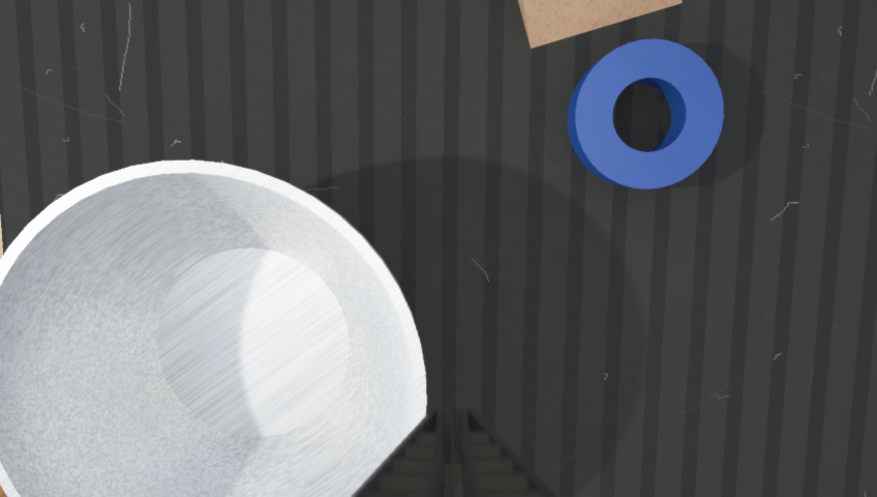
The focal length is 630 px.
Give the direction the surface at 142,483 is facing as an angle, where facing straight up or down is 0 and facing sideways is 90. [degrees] 60 deg
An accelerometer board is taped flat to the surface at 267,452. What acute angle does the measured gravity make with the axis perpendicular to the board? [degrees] 47 deg
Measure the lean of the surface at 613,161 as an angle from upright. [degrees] 90 deg
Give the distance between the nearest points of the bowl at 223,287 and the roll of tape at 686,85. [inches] 4 inches
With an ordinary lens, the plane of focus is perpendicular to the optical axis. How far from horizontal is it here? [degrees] 7 deg
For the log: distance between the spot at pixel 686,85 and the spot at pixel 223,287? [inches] 9 inches
